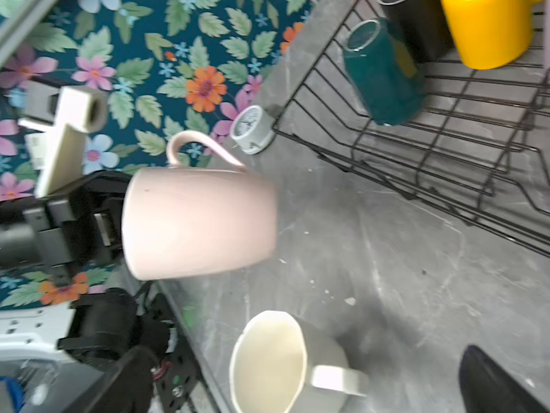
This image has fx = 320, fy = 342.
If this photo were rotated a quarter turn anticlockwise, which part would the rack located at column 504, row 154 end up in, bottom or top? -> top
If objects were handed over in order from the top of the image to the bottom, which of the white mug located at column 288, row 376 or the white clock would be handed over first? -> the white clock
Compared with the pale pink mug located at column 198, row 215, does the white clock need the focus ring turned more toward infinity? -> yes
If depth keying removed only the more distant of the white mug located at column 288, row 376 and the white clock, would the white clock stay in the picture? -> no
Working up from the photo's lower edge, would the pale pink mug located at column 198, row 215 be met later than the white mug located at column 288, row 376? -> yes
If you stuck a marker halfway between the white mug located at column 288, row 376 and the pale pink mug located at column 198, row 215, which side of the marker would the white mug located at column 288, row 376 be on, right or left? -> right
